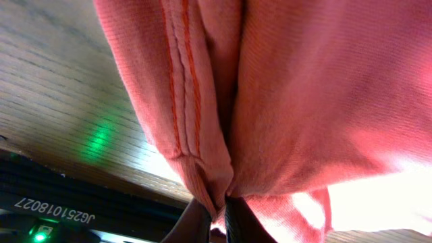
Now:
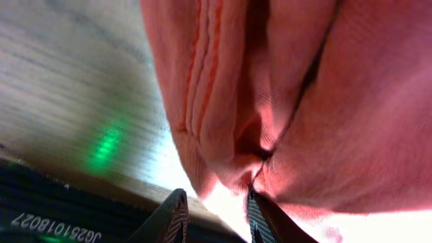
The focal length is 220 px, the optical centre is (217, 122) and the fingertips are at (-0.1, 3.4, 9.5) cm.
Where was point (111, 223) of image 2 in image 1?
[104, 207]
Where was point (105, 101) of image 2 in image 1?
[95, 96]
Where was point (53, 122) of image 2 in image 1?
[51, 115]
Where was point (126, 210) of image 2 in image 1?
[118, 196]
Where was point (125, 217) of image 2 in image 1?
[116, 202]
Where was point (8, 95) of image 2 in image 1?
[11, 92]
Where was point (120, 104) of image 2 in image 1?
[107, 98]
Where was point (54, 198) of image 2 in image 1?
[51, 185]
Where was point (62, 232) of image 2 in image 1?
[60, 214]
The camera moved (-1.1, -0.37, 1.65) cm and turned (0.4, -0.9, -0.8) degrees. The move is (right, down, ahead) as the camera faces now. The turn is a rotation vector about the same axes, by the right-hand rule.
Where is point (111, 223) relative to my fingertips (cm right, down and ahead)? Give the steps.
Match in image 1: (104, 207)
Lens distortion: small
Without the rotation = (104, 207) rotated by (-0.4, 0.9, 0.8) degrees = (107, 207)
Disparity in y = 207 − 223 = -16 px
Pixels from centre = 207 − 122 = 85 px
Depth = (focal length × move down − pixels from centre × move ahead) / disparity = (220 × (-0.37) − 85 × 1.65) / (-16) = (-81.4 − 140.25) / (-16) = -221.65 / (-16) = 13.9 cm
Right of the camera ≈ -6.7 cm
Down from the camera ≈ 6.5 cm
Offset = (right, down, depth) − fingertips = (-6.7, 6.5, 13.9) − (-0.1, 3.4, 9.5) = (-6.6, 3.1, 4.4) cm
Is that point where the fingertips would close? no
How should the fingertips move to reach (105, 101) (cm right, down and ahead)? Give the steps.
Match in image 1: (95, 96)
Lens distortion: small
Without the rotation = (95, 96) rotated by (-0.4, 0.9, 0.8) degrees = (100, 96)
Disparity in x = 100 − 105 = -5 px, too small to triangulate
Depth by eye ≈ 7.6 cm
Right of the camera = (x − centre x) × depth / focal length = (105 − 217) × 7.6 / 220 = -3.9 cm
Down from the camera = (y − centre y) × depth / focal length = (101 − 122) × 7.6 / 220 = -0.7 cm
Offset = (right, down, depth) − fingertips = (-3.9, -0.7, 7.6) − (-0.1, 3.4, 9.5) = (-3.8, -4.1, -1.9) cm
Is that point where the fingertips would close? no
